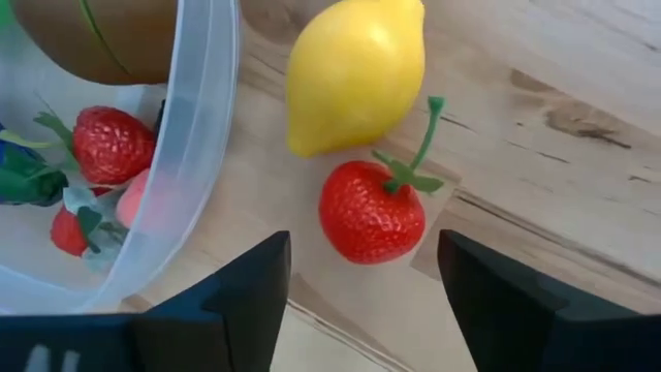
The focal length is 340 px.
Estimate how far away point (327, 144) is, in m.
0.112
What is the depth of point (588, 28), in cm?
11.7
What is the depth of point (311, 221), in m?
0.151
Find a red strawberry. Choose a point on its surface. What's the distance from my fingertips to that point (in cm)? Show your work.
Where the fingertips would meet: pixel (368, 244), depth ≈ 10.9 cm
Red strawberry: pixel (114, 140), depth ≈ 12.5 cm
Ahead = object depth - fingertip depth = 12.5 - 10.9 = 1.6 cm
Right of the fingertips ≈ -9.4 cm
Down from the fingertips ≈ -3.6 cm
Total distance = √(ahead² + right² + down²) = √(1.6² + (-9.4)² + (-3.6)²) = 10.2 cm
